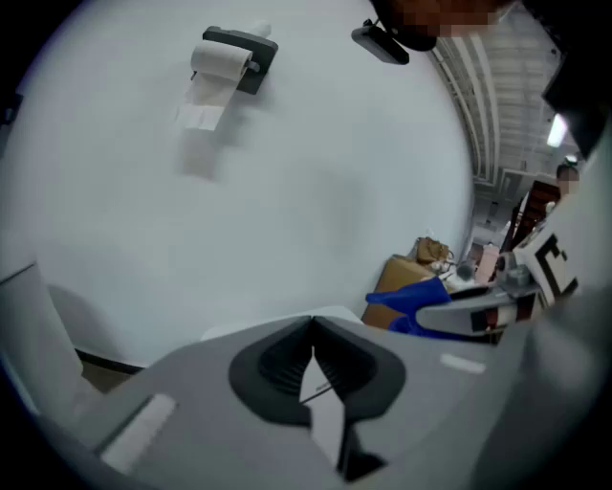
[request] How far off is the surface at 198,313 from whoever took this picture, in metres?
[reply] ~0.343 m
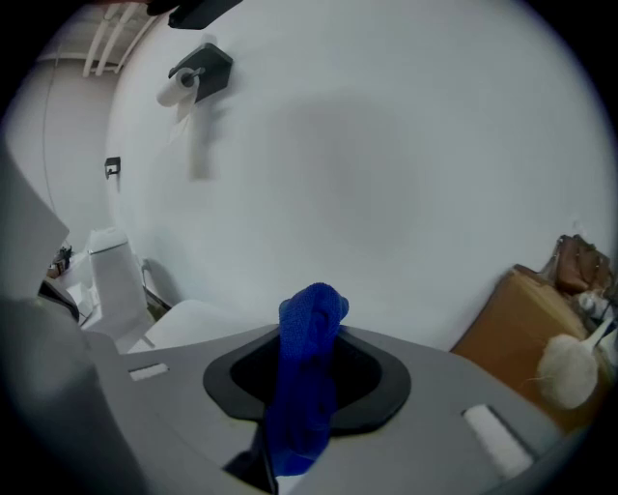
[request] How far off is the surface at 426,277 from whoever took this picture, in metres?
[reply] ~0.264 m
